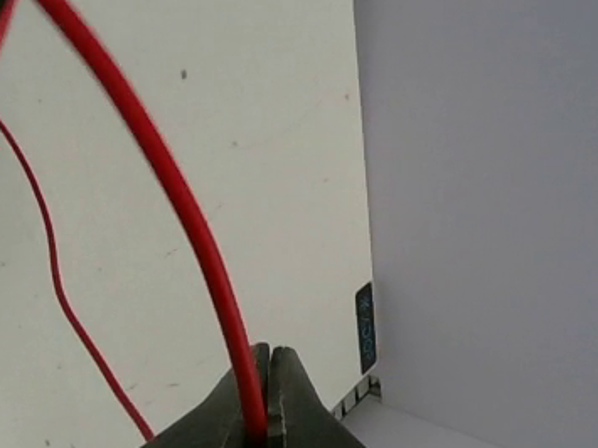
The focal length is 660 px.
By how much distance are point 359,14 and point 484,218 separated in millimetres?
219

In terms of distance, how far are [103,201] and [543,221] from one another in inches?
14.81

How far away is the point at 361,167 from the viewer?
2.188 ft

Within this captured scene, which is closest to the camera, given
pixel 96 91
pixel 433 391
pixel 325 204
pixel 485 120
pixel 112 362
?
pixel 96 91

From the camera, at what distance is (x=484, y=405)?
0.706 metres

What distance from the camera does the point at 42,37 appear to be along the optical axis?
38.3 centimetres

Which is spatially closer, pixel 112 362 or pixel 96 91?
pixel 96 91

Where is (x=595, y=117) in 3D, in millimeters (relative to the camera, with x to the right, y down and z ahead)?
(233, -83, 525)

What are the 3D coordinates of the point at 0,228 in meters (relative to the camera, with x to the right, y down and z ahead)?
(-0.172, 0.003, 0.378)

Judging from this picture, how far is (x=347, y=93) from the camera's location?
62.7cm

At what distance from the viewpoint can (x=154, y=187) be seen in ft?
1.518

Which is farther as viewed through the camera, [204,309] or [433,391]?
[433,391]

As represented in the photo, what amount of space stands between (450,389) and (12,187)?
52.6 cm

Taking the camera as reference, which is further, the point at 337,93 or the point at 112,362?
the point at 337,93

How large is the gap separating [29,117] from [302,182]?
10.48 inches

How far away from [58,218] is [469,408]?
0.508 m

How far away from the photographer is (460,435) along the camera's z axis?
0.740m

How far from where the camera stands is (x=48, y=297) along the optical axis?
0.408 meters

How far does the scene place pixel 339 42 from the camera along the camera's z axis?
605mm

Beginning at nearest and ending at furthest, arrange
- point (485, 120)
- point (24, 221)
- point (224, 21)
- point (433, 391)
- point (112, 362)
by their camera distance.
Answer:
1. point (24, 221)
2. point (112, 362)
3. point (224, 21)
4. point (485, 120)
5. point (433, 391)

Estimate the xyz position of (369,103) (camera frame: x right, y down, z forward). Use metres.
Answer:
(0.068, -0.115, 0.647)

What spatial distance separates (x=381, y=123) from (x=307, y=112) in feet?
0.312

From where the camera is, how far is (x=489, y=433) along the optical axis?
0.719 m
